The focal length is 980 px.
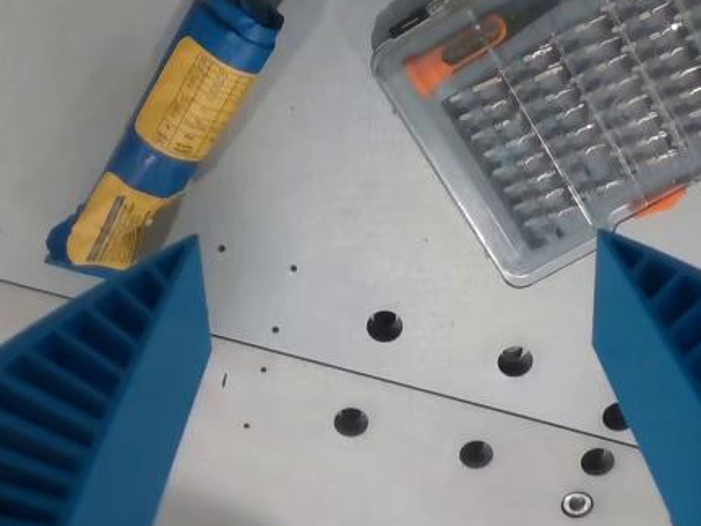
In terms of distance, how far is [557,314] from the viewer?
0.494 metres

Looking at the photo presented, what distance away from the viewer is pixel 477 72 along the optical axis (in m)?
0.420

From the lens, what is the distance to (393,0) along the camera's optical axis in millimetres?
425

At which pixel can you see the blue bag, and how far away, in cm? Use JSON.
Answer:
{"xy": [179, 119], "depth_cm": 42.0}

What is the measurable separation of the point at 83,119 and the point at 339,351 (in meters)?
0.170

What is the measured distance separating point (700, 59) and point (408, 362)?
208 mm

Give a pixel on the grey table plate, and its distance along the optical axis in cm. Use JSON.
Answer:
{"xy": [370, 221], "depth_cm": 47.5}

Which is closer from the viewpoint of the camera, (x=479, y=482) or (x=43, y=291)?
(x=43, y=291)

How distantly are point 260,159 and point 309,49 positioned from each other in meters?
0.058

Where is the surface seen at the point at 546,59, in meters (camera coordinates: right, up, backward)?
(0.084, 0.088, -0.417)

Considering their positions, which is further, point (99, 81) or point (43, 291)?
point (43, 291)

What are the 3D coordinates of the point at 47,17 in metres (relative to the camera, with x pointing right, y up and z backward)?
(-0.131, 0.107, -0.436)

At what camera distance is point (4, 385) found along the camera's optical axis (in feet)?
0.366

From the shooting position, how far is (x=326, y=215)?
474 mm

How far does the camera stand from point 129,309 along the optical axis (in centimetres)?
13.5

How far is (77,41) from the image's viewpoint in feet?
1.446

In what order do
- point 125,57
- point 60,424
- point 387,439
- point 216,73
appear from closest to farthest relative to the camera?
point 60,424
point 216,73
point 125,57
point 387,439

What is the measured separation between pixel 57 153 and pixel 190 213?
6.6 centimetres

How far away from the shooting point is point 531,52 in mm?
416
